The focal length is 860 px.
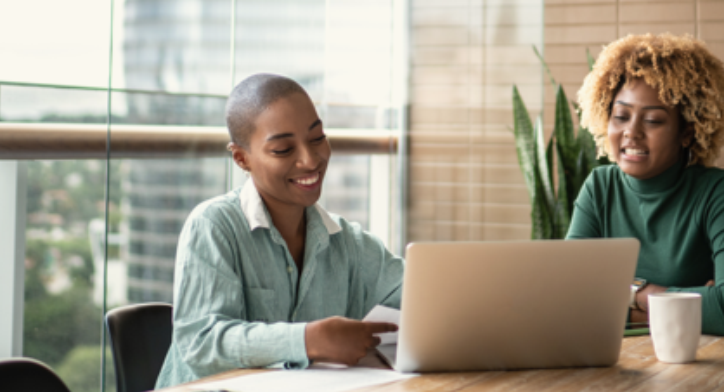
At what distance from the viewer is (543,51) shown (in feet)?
12.1

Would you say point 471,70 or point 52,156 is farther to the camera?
point 471,70

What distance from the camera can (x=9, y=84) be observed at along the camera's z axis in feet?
7.11

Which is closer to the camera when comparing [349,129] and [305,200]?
[305,200]

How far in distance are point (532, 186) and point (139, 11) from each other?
166cm

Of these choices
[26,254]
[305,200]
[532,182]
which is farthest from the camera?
[532,182]

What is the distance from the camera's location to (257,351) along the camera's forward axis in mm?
1494

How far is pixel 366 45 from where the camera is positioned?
3509mm

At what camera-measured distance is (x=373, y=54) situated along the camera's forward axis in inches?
140

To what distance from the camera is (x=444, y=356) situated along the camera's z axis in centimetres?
143

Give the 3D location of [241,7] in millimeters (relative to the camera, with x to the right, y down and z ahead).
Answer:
(-376, -589, 2728)

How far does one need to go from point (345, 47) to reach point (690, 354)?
2.11 meters

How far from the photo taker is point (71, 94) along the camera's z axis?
2301 mm

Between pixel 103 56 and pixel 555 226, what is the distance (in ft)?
6.00

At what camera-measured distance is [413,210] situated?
387 centimetres

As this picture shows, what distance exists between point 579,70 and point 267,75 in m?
2.06

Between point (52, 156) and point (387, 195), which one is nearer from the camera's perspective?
point (52, 156)

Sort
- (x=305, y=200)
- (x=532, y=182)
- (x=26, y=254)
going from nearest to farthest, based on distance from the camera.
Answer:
(x=305, y=200) → (x=26, y=254) → (x=532, y=182)

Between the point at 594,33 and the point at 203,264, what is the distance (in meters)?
2.49

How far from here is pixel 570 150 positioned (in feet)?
10.9

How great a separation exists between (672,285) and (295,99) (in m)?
1.10

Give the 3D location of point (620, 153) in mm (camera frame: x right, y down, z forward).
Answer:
(726, -119, 2361)

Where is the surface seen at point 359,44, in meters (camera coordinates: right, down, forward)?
(-0.01, -0.61, 3.45)
